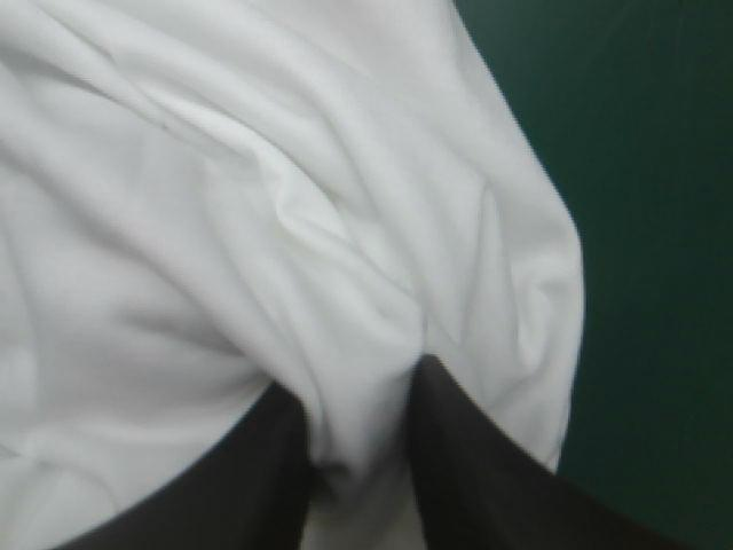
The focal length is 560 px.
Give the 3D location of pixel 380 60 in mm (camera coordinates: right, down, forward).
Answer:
(4, -43, 131)

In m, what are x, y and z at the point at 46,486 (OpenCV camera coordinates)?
(-0.069, 0.053, 0.126)

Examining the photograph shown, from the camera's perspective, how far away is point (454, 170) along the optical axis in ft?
0.43

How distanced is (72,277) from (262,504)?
0.07 m

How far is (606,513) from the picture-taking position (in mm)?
65

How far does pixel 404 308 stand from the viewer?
0.375 ft

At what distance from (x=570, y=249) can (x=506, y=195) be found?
2.2cm

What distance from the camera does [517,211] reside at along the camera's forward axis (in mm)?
139

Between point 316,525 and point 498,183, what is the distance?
3.46 inches

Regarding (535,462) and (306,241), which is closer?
(535,462)

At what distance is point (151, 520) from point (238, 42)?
0.09m

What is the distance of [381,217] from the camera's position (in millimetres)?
123

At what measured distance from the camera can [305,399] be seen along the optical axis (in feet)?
0.33

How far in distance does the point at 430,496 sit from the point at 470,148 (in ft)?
0.25

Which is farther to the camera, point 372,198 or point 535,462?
point 372,198

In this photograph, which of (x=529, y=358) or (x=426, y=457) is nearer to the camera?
(x=426, y=457)

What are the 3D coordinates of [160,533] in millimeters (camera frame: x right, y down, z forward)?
(-21, 30, 61)

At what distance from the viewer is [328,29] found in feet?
0.42

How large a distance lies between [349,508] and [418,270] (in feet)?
0.17

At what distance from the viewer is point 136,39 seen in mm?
115

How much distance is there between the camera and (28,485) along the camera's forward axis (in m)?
0.12
